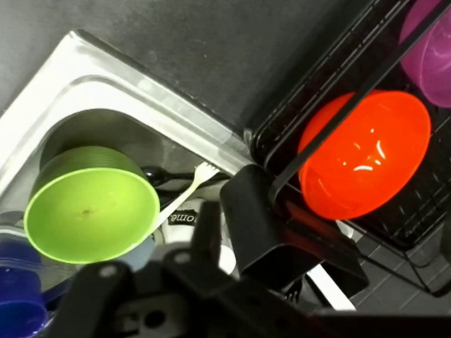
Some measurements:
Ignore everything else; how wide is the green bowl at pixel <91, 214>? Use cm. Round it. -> 14 cm
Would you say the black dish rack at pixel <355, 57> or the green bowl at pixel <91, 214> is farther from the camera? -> The green bowl
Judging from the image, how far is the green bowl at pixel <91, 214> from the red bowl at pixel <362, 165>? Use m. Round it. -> 0.33 m
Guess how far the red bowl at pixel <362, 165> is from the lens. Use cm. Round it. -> 43 cm
